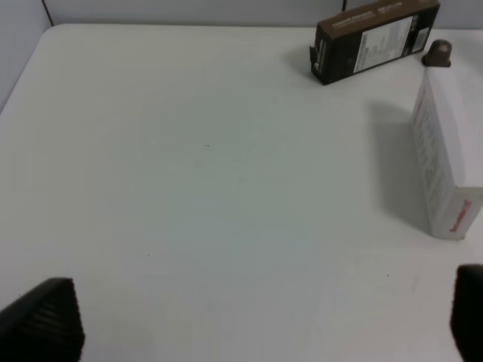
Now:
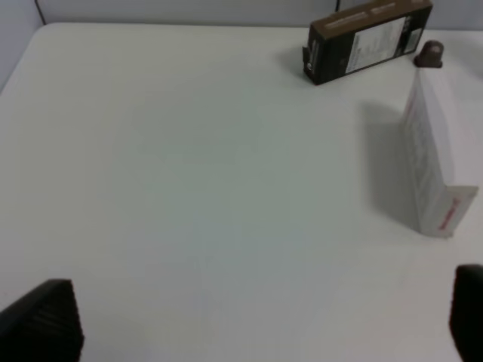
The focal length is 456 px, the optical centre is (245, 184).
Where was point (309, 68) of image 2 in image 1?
[317, 67]
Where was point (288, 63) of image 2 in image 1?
[295, 63]
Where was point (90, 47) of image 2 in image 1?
[97, 48]
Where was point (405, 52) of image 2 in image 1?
[413, 51]
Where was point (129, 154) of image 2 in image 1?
[136, 156]
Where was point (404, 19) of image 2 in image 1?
[412, 18]
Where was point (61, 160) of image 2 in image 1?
[69, 162]
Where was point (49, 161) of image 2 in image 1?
[57, 164]
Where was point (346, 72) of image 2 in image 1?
[354, 72]
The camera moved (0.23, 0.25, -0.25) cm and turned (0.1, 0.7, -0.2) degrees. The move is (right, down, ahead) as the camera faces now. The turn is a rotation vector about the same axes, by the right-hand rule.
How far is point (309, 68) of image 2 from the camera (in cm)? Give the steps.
In image 1: (317, 67)
Lens distortion: small
Without the rotation = (317, 67) rotated by (-0.1, -0.7, 0.2) degrees = (312, 68)
Disparity in x = 312 - 309 = 3 px, too small to triangulate
Depth by eye: about 55.0 cm
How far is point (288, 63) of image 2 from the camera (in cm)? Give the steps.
In image 1: (295, 63)
Lens distortion: small
Without the rotation = (295, 63) rotated by (-0.1, -0.7, 0.2) degrees = (290, 64)
Disparity in x = 290 - 288 = 2 px, too small to triangulate
Depth by eye: about 58.0 cm
